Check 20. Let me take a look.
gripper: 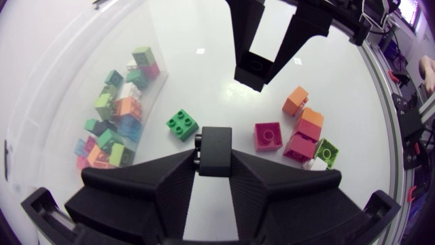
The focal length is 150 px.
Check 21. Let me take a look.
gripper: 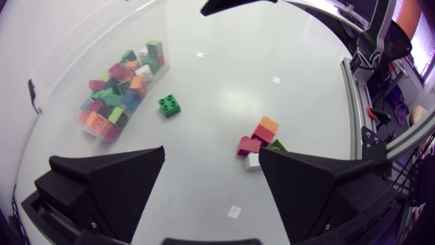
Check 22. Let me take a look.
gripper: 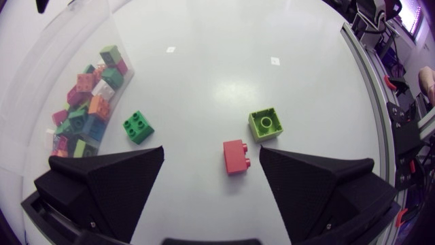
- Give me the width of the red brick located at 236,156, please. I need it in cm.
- 2.1 cm
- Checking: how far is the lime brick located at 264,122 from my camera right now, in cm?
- 17.7 cm
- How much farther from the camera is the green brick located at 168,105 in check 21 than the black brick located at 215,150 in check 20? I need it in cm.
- 17.4 cm
